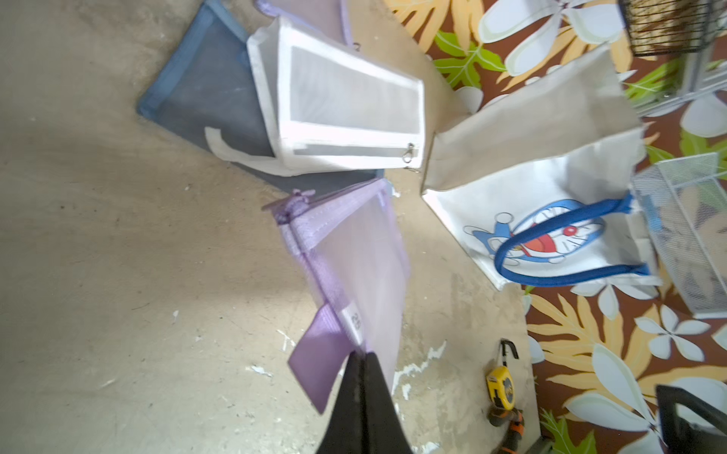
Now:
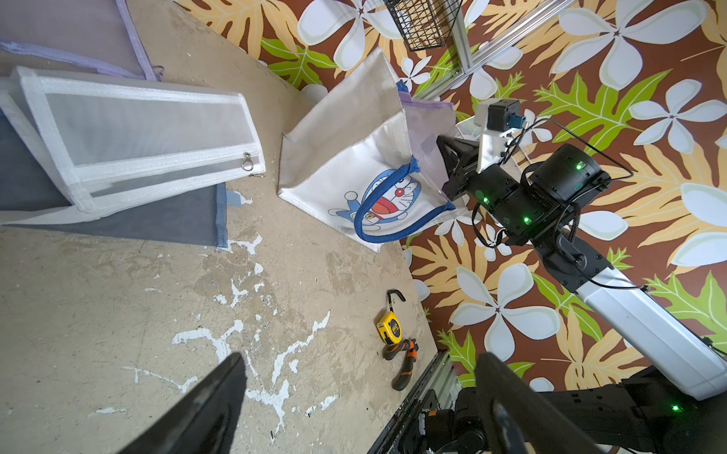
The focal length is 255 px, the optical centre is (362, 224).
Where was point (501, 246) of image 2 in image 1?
[684, 344]
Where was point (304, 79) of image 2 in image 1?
[463, 79]
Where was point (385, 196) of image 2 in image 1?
[547, 231]
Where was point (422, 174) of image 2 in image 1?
[629, 217]
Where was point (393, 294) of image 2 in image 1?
[507, 346]
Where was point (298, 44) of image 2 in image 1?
[473, 41]
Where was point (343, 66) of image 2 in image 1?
[513, 70]
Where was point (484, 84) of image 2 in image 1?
[712, 116]
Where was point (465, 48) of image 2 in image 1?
[698, 64]
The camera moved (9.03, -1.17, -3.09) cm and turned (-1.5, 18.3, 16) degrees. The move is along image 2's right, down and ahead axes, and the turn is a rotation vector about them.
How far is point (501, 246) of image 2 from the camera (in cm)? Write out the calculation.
Same point in image 1: (684, 344)
Lens distortion: small
With the camera's turn undone = (684, 344) rotated by (1.5, -18.3, -16) degrees = (541, 247)
Parallax in x = 541 - 501 = 40 px
Pixels from centre = 541 - 362 = 179 px
Depth = (focal length · move right - pixels from centre · move ahead) / parallax = (255 · 9.03 - 179 · (-3.09)) / 40 = (2302.65 - (-553.11)) / 40 = 2855.76 / 40 = 71.4 cm
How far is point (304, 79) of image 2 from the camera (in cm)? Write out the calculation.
Same point in image 1: (463, 79)
Lens distortion: small, but non-square pixels can throw off triangulation
Depth by eye ≈ 64.3 cm
